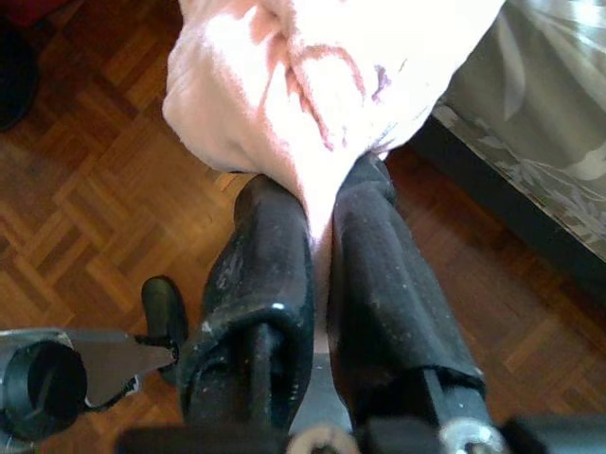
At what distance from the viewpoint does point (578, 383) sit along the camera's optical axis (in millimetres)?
647

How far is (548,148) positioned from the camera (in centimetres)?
36.6

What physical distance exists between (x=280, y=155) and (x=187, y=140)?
0.119ft

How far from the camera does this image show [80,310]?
0.746 meters

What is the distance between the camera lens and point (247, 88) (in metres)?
0.071

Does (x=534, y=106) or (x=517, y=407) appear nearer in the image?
(x=534, y=106)

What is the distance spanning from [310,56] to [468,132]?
434 mm

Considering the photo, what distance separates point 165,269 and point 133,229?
10.0cm

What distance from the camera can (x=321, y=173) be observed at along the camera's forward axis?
0.220 ft

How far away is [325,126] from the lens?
0.221ft

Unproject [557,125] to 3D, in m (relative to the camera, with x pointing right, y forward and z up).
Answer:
(0.232, 0.337, 0.089)

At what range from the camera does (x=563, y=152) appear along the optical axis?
0.358m

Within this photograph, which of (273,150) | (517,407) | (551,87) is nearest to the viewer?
(273,150)

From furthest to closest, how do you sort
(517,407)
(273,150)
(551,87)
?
(517,407) > (551,87) > (273,150)

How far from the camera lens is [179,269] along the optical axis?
28.31 inches

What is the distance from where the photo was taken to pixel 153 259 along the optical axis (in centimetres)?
72.6

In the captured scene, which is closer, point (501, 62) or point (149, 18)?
point (501, 62)

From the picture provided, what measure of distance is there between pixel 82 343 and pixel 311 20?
1.414ft

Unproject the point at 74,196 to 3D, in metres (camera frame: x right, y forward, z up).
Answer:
(-0.450, 0.755, 0.055)

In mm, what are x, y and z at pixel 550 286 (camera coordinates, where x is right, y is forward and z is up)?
(437, 655, -109)

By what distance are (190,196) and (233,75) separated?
675mm

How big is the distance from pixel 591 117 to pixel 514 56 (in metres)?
0.083
